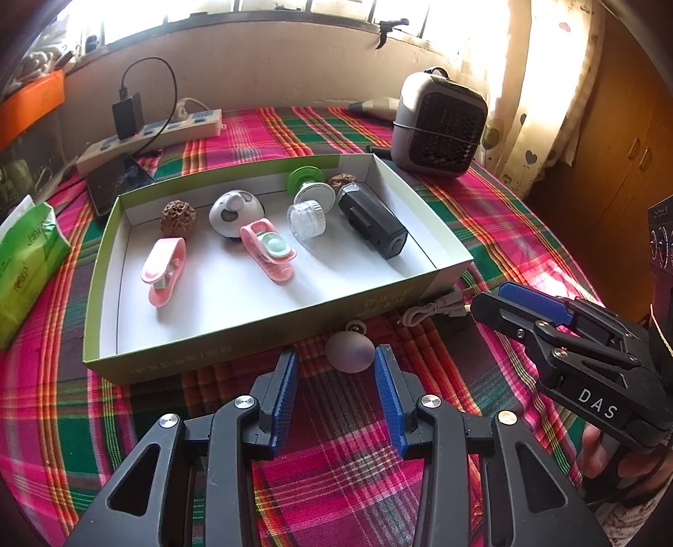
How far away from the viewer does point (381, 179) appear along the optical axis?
0.755ft

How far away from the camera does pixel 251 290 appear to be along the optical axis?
158 millimetres

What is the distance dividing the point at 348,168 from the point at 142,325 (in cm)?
21.9

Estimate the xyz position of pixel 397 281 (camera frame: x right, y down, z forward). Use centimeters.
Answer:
(3.2, -0.3, 13.4)

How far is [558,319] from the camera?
0.123 m

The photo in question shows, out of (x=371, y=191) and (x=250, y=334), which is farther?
(x=371, y=191)

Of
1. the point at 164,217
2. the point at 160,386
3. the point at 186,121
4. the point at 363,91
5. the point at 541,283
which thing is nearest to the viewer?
the point at 160,386

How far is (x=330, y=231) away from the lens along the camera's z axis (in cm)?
20.2

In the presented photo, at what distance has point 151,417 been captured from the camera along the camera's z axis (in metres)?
0.100

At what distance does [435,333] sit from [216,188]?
0.204 m

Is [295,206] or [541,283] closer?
[295,206]

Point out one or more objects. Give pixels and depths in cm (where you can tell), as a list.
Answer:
- shallow green-and-white box (261, 328): 11.4 cm
- power strip (184, 131): 27.0 cm
- coiled white cable (433, 309)
- phone (120, 179)
- green tissue pack (25, 261)

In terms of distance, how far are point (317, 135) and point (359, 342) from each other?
1.070ft

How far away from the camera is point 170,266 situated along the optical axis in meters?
0.142

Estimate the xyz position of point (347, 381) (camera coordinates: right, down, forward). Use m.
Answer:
(0.006, 0.052, 0.136)

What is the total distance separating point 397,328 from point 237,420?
11.6 cm

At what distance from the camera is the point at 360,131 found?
374 millimetres

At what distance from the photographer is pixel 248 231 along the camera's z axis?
159mm
